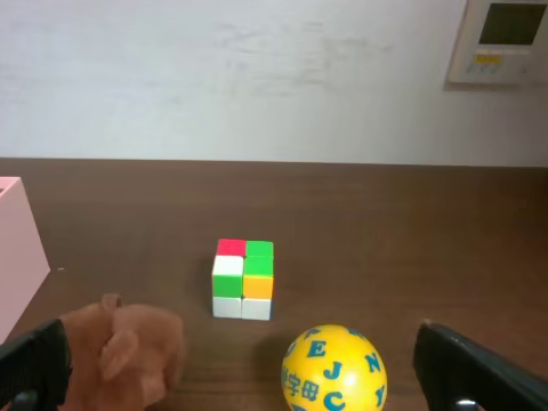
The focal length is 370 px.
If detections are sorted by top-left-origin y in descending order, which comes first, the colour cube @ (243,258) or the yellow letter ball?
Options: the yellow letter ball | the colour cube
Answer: the yellow letter ball
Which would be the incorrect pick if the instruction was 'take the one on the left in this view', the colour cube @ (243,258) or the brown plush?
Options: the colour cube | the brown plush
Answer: the colour cube
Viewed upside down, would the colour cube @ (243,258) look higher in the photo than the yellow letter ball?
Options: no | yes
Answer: no
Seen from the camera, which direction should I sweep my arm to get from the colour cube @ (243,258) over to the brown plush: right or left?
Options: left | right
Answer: left
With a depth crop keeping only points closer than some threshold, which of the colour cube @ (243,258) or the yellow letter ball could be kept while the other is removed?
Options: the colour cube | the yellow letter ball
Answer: the yellow letter ball
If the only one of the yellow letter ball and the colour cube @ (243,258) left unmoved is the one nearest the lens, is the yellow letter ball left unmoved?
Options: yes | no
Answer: yes
